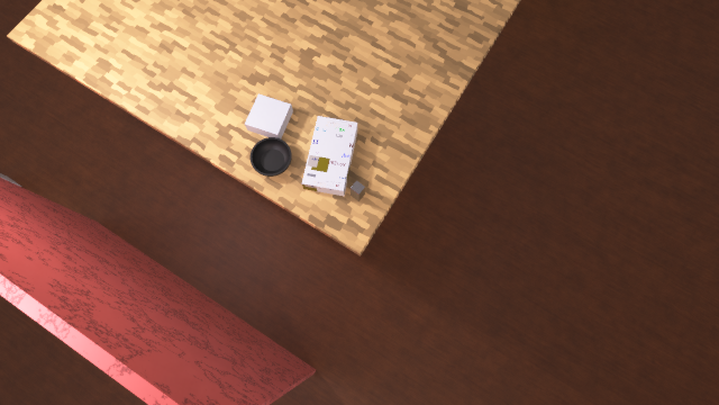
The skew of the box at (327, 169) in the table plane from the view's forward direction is 11°.
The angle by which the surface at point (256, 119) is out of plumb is 89°.
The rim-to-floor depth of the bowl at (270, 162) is 24 mm.
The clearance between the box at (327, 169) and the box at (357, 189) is 15 mm.
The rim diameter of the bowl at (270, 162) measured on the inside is 91 mm.
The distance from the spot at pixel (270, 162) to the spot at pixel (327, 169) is 152 mm.
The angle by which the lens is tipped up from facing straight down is 17°.
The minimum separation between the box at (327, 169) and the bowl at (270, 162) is 41 mm.
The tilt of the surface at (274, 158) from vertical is 90°.
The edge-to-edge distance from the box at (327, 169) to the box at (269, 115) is 74 mm.
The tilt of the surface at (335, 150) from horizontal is 0°.
